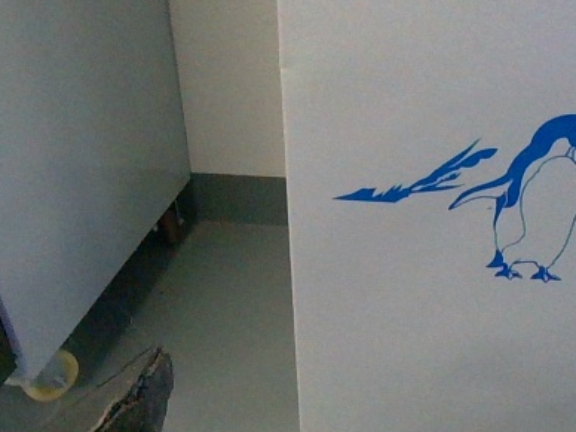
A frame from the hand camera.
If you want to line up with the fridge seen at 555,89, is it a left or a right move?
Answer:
Right.
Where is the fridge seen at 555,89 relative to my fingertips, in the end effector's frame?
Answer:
Right by 11.6 centimetres; down by 2.8 centimetres; forward by 28.4 centimetres.
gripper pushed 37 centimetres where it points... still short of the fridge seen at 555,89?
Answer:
No.
